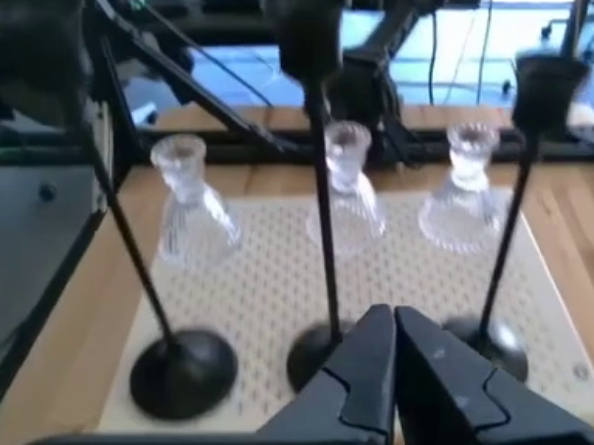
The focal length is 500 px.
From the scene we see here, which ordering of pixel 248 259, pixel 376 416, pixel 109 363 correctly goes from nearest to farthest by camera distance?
pixel 376 416
pixel 248 259
pixel 109 363

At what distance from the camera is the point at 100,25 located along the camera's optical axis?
0.695 m

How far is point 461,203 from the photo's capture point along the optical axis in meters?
0.405

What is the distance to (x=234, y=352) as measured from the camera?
346 millimetres

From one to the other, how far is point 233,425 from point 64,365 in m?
0.312

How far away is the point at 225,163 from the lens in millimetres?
805

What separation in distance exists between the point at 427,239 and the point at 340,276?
0.277 ft

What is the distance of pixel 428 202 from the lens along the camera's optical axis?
434 mm

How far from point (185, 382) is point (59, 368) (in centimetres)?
29.1

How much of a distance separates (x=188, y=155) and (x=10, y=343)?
0.334 metres

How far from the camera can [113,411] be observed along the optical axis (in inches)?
12.76

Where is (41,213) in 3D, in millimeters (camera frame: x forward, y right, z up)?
(2162, -1032, 35)

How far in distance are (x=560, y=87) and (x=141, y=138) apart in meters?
0.722

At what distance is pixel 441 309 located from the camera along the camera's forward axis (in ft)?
1.187

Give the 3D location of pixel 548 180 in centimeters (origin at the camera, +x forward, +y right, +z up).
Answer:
(71.2, 37.3, 6.2)

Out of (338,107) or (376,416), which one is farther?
(338,107)

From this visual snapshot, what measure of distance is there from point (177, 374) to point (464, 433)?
0.285 meters

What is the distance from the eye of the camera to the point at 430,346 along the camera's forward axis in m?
0.081

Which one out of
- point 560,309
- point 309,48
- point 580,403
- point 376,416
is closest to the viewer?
point 376,416

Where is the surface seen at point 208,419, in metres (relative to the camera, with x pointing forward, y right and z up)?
(0.315, -0.054, -0.122)

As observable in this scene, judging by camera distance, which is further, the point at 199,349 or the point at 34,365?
the point at 34,365

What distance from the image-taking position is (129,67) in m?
0.768

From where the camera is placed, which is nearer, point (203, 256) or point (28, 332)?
point (203, 256)
